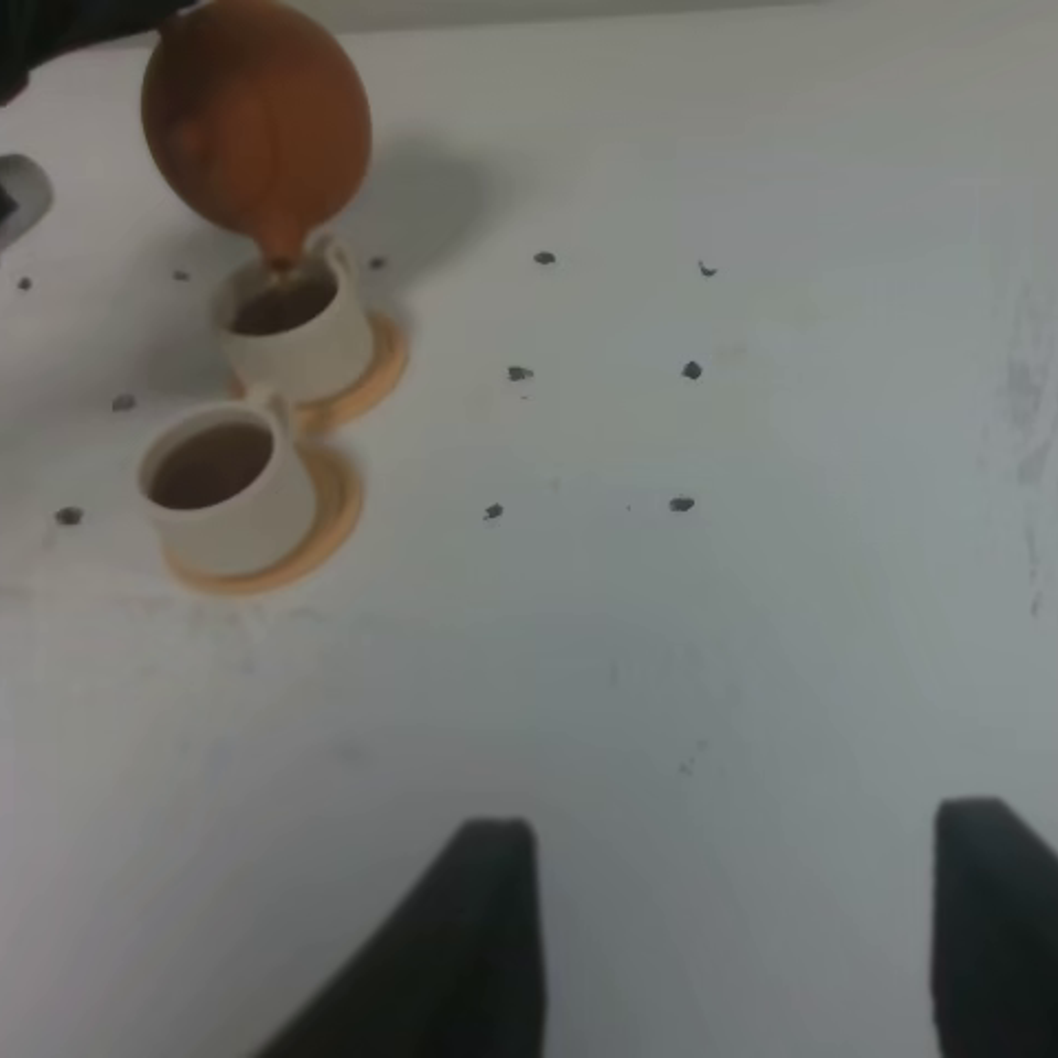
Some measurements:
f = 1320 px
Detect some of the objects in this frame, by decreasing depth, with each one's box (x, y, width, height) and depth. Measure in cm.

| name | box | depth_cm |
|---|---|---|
| round wooden coaster | [229, 311, 179, 125] | 54.9 |
| white cup | [214, 236, 161, 167] | 51.6 |
| round wooden coaster | [163, 445, 201, 150] | 50.5 |
| white cup | [137, 388, 180, 189] | 48.7 |

